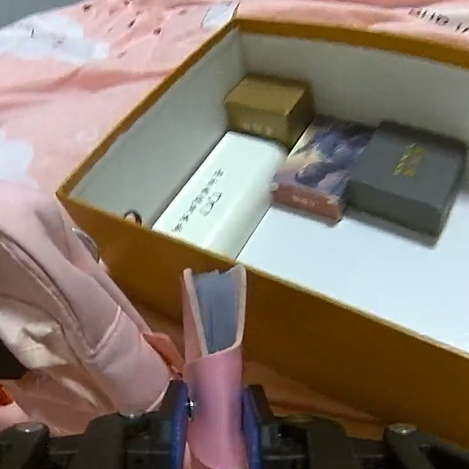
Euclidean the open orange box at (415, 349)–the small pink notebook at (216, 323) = 0.087 meters
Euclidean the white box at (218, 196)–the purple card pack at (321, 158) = 0.086 meters
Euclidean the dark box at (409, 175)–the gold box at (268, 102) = 0.124 meters
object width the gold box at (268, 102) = 0.071 meters
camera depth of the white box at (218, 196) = 0.351 meters
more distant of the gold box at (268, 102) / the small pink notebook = the gold box
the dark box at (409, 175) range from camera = 0.312 meters
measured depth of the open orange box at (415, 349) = 0.174 meters
